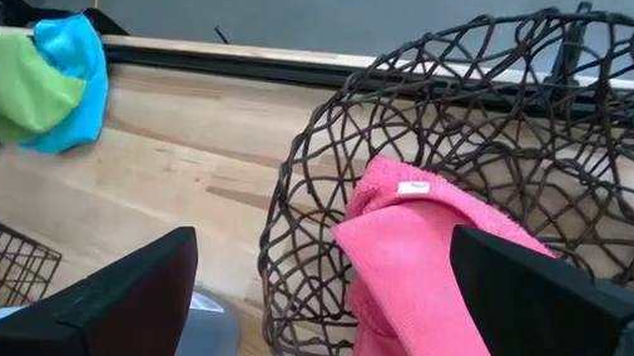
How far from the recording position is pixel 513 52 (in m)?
0.293

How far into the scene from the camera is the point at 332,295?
35.0 centimetres

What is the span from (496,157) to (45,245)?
53.1 centimetres

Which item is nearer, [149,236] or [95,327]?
[95,327]

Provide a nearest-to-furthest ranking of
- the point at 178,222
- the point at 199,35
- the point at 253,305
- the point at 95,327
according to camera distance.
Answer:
1. the point at 95,327
2. the point at 253,305
3. the point at 178,222
4. the point at 199,35

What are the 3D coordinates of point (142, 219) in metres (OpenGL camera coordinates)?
(-0.204, -0.049, -0.462)

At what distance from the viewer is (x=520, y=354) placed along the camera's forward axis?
3.27 inches

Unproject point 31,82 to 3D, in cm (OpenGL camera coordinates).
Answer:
(-37.1, 12.5, -50.2)

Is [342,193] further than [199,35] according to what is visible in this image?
No

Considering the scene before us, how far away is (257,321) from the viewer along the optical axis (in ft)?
1.238

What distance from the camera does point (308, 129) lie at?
1.016ft

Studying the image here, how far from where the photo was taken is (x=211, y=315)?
0.342m

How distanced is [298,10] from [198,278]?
1.488 metres

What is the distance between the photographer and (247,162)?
1.442 ft

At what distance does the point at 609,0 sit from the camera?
1257 millimetres

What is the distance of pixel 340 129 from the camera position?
0.415 metres

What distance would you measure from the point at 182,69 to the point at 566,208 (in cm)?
44.6

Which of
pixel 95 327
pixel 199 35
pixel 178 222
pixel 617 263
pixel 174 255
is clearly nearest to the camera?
pixel 95 327

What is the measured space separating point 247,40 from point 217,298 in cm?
150.1

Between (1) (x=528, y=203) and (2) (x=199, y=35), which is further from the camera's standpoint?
(2) (x=199, y=35)

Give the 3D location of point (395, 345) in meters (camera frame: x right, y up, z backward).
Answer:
(0.051, -0.110, -0.273)

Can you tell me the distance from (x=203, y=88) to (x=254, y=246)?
218mm

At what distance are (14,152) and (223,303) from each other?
44.8 centimetres
